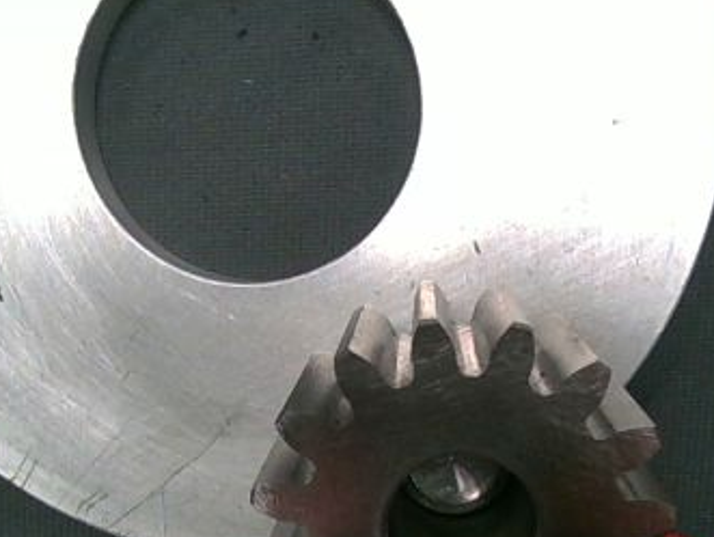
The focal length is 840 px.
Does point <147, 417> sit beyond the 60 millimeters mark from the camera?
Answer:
yes
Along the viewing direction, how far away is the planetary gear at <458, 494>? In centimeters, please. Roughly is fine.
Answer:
9 centimeters.
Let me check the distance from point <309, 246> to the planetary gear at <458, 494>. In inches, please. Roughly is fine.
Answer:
Approximately 2 inches.
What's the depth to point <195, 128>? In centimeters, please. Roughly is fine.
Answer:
About 13 centimeters.
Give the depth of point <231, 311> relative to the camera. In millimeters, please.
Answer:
Point <231, 311> sits about 131 millimeters away.
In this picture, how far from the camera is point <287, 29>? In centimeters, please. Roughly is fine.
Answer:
Roughly 13 centimeters.
